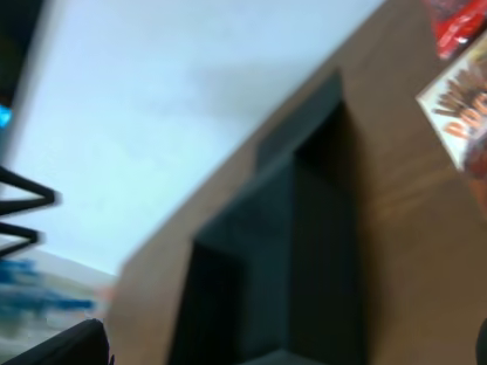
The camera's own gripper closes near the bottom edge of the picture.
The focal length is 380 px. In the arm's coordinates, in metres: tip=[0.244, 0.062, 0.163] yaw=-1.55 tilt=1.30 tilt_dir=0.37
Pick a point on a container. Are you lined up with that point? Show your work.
Container: pixel (302, 269)
Spot straight below the gripper: below the image
Gap right in the image: about -0.112 m
Gap up in the image: about 0.116 m
Image right, in the arm's axes = (cos(yaw), sin(yaw)) = (cos(-1.55), sin(-1.55)) = (0.021, -1.000)
Image up, in the arm's axes = (-sin(yaw), cos(yaw)) = (1.000, 0.021)
Move = gap right * image right + gap up * image up = -0.112 * (0.021, -1.000) + 0.116 * (1.000, 0.021) = (0.114, 0.114) m
Target = tip + move = (0.244, 0.062) + (0.114, 0.114) = (0.358, 0.176) m
Distance to move = sqrt(0.114^2 + 0.114^2) = 0.161 m
Lined up (within 0.02 m)? 0.161 >= 0.02, so no
